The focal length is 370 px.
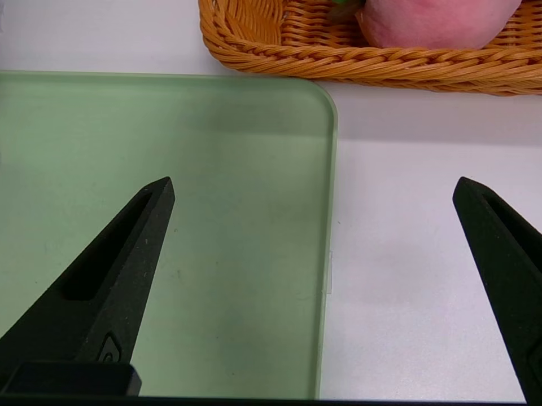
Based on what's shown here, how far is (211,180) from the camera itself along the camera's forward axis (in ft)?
0.98

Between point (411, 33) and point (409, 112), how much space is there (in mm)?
95

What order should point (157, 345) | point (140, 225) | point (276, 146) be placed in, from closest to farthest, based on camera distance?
point (140, 225), point (157, 345), point (276, 146)

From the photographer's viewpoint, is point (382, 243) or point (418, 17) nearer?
point (418, 17)

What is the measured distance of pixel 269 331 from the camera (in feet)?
0.87

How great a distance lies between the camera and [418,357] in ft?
0.82

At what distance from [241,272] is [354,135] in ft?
0.46

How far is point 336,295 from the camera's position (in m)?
0.27

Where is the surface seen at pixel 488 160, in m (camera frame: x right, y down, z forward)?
(0.169, -0.033, 0.280)

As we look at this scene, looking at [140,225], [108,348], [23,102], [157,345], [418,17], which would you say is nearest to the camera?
[108,348]

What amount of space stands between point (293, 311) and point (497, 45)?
251 millimetres

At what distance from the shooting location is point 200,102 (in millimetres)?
316

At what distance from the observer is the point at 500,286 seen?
96mm

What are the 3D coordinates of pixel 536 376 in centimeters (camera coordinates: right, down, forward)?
(6.1, 4.0, 8.1)

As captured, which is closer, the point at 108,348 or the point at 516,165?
the point at 108,348

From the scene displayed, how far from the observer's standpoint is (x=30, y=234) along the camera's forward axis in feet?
0.99

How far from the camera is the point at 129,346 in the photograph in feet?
0.30

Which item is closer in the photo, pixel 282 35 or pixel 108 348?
pixel 108 348

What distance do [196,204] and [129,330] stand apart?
8.16 inches

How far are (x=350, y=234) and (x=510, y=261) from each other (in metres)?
0.19

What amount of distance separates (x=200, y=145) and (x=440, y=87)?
19.4cm

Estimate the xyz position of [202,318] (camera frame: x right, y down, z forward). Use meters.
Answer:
(-0.050, 0.085, 0.271)

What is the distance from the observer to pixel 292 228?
282 millimetres
